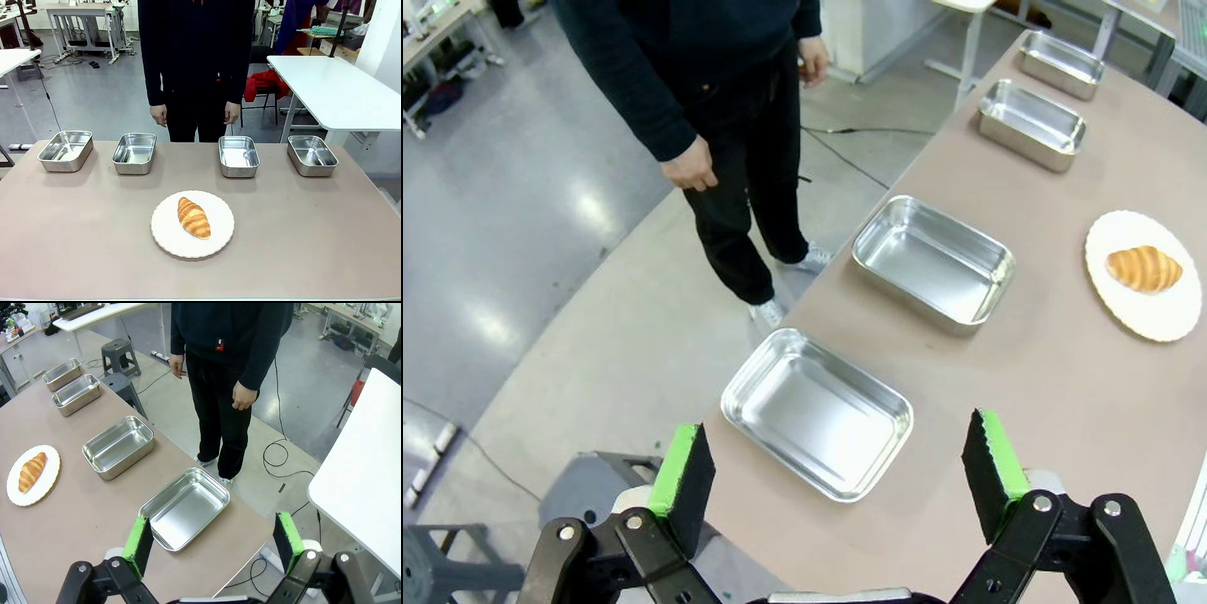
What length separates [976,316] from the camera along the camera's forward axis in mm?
538

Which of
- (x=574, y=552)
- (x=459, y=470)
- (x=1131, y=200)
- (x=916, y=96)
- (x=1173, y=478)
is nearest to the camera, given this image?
(x=574, y=552)

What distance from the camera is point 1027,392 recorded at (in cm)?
49.9

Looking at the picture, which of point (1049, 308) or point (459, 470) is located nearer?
point (1049, 308)

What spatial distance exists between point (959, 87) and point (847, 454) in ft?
6.808

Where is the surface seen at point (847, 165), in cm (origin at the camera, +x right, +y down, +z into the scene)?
(17.6, -60.6, 186.4)

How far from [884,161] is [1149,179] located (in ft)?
4.322

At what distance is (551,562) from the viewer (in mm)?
74

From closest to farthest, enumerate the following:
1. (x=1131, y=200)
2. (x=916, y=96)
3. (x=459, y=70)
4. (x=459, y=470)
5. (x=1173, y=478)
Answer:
(x=1173, y=478) → (x=1131, y=200) → (x=459, y=470) → (x=916, y=96) → (x=459, y=70)

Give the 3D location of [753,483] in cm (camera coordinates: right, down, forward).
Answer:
(-5.8, 19.4, 48.1)

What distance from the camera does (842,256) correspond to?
1.980 feet

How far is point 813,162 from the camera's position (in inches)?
74.17

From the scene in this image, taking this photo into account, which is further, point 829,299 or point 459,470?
point 459,470

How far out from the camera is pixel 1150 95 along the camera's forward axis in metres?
0.748

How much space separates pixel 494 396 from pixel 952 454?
1793mm

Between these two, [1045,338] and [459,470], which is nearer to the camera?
[1045,338]

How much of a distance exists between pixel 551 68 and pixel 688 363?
8.753 ft

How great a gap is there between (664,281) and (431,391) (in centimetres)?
126.6

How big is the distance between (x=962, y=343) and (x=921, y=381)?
74 millimetres

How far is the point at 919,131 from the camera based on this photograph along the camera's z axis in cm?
192.8

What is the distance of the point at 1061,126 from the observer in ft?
2.217

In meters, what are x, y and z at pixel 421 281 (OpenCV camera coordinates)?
(-2.091, -0.150, 1.850)

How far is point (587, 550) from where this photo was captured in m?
0.082
